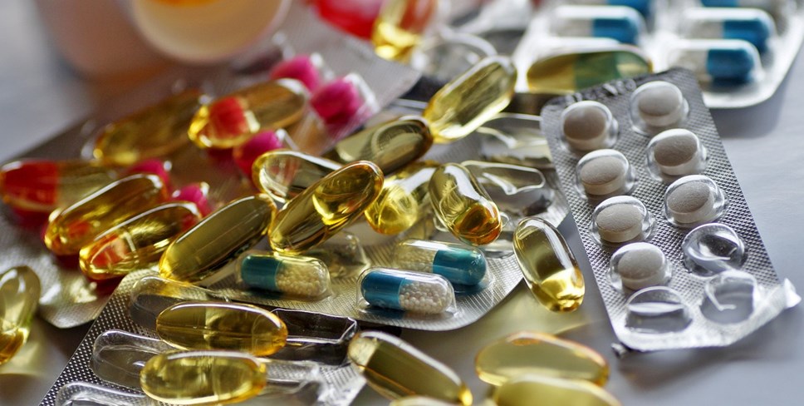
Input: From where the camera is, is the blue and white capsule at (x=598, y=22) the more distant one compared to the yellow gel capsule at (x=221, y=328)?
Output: Yes
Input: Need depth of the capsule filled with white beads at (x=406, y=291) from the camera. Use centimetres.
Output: Approximately 24.9 centimetres
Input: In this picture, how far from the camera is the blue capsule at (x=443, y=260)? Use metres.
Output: Approximately 0.254 metres
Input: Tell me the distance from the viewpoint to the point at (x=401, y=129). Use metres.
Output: Approximately 0.276 metres
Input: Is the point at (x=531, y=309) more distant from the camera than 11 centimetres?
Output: Yes
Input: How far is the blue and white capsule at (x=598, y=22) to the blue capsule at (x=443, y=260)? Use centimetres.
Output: Approximately 9.3 centimetres
